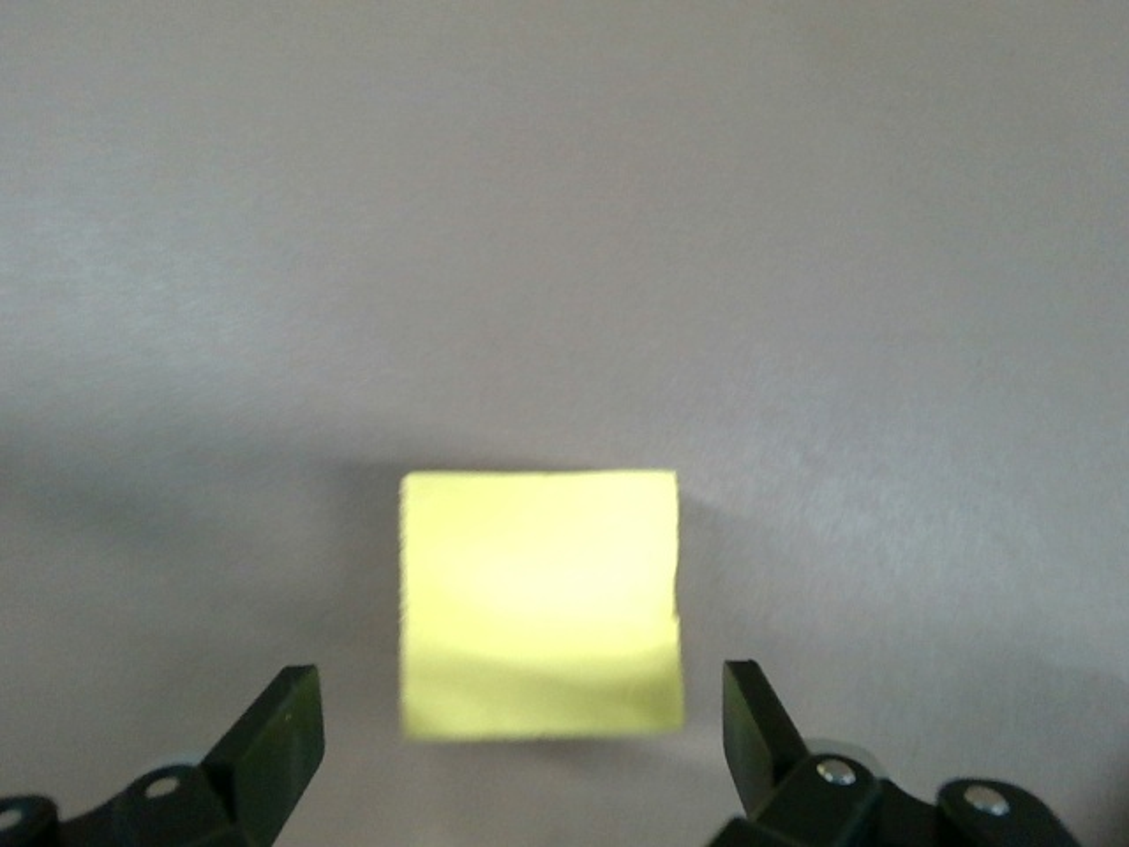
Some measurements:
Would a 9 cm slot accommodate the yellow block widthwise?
yes
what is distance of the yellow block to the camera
approximately 15.4 cm
